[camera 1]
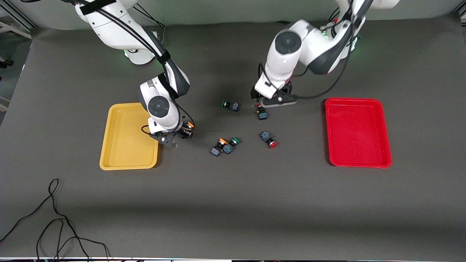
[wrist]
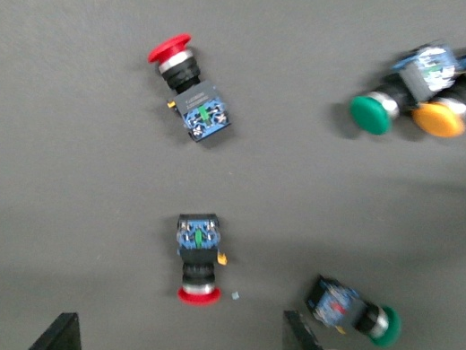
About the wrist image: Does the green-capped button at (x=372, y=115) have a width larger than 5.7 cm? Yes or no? No.
